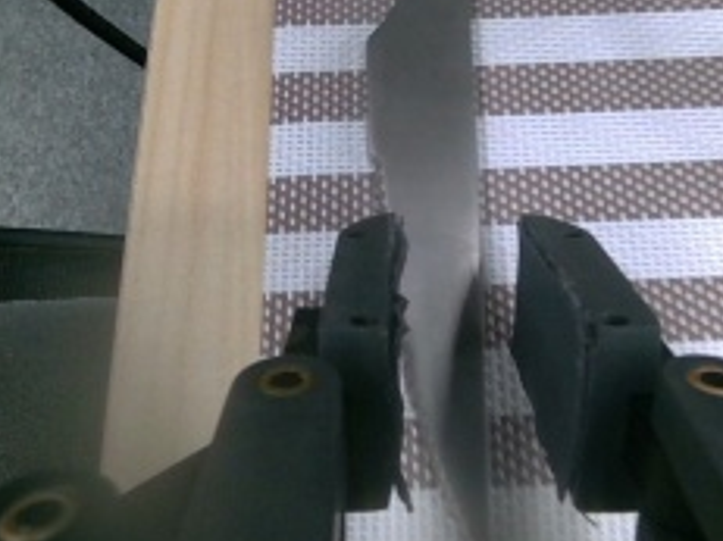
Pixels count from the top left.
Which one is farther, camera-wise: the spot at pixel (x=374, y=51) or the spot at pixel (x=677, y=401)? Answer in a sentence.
Of the spot at pixel (x=374, y=51) and the spot at pixel (x=677, y=401), the more distant from the viewpoint is the spot at pixel (x=374, y=51).
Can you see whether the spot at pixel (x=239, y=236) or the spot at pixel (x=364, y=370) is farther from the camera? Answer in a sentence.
Seen from the camera, of the spot at pixel (x=239, y=236) and the spot at pixel (x=364, y=370) the further one is the spot at pixel (x=239, y=236).
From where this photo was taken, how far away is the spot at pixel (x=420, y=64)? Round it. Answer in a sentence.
The range from the camera to the spot at pixel (x=420, y=64) is 13 centimeters.
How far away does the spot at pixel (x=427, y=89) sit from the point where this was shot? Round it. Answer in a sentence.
The camera is separated from the spot at pixel (x=427, y=89) by 13 centimeters.
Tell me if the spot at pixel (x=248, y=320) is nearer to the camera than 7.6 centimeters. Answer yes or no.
no
